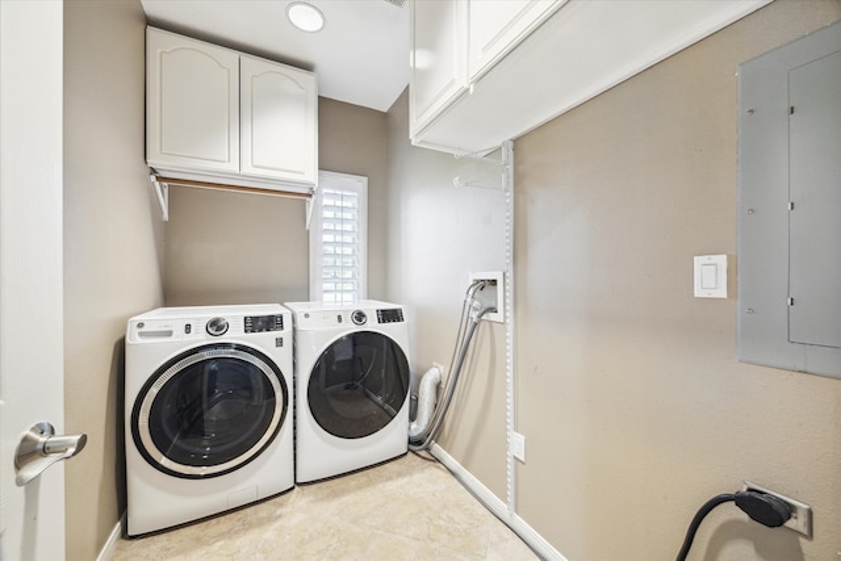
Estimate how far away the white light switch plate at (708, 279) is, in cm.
85.8
